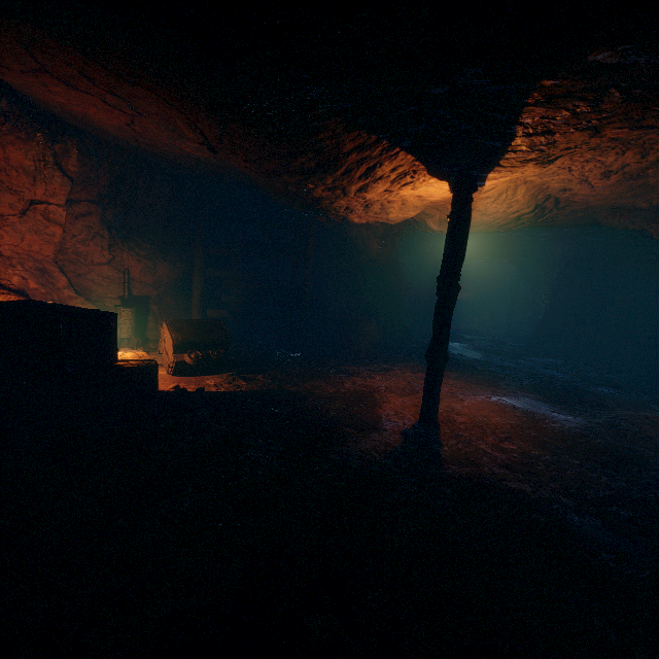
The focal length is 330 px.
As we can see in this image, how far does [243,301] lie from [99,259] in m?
4.14

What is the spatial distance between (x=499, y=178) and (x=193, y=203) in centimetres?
862

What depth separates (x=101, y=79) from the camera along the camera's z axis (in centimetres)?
396

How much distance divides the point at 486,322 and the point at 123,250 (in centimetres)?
2182

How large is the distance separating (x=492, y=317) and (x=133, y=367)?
74.1 feet

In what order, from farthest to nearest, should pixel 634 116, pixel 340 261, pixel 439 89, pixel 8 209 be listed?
pixel 340 261, pixel 8 209, pixel 634 116, pixel 439 89

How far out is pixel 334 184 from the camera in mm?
6188

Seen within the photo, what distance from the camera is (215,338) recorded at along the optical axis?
8406 mm

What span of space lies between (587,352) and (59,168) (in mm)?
18810

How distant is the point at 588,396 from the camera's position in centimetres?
913

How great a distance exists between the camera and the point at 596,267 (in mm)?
14023

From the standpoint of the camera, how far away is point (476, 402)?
26.0 feet

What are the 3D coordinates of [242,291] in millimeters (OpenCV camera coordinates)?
(-2913, -1258, 11031)

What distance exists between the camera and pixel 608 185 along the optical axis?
6910 mm

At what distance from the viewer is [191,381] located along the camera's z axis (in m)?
7.67

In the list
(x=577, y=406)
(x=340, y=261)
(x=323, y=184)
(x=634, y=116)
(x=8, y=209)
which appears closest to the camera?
(x=634, y=116)

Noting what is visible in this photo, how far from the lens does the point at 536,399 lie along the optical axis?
878 cm

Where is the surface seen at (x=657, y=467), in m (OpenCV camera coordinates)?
(5.68, 2.40, 5.71)

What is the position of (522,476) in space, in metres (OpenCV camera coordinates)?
(2.97, 2.26, 5.07)

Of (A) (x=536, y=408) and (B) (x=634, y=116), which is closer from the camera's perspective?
(B) (x=634, y=116)

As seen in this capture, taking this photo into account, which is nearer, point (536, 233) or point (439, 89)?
point (439, 89)

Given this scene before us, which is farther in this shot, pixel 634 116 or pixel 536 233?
pixel 536 233

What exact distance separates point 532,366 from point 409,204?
871 centimetres
